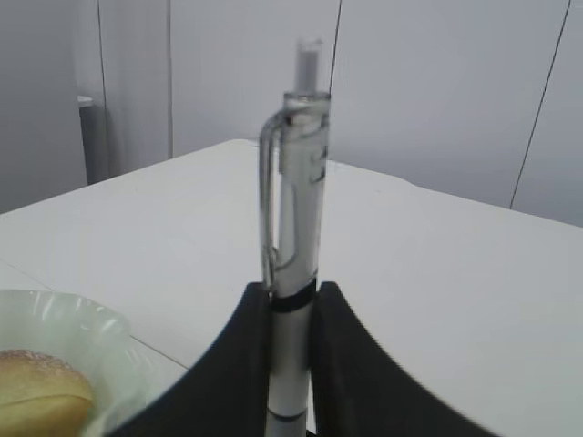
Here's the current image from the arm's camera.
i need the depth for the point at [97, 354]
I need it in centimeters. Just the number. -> 35.2
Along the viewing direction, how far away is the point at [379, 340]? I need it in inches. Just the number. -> 17.3
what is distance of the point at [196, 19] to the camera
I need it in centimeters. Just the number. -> 109.1
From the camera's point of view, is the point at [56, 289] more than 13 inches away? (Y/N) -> Y
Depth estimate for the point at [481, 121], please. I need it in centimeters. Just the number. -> 85.6
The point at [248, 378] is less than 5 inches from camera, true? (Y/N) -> Y
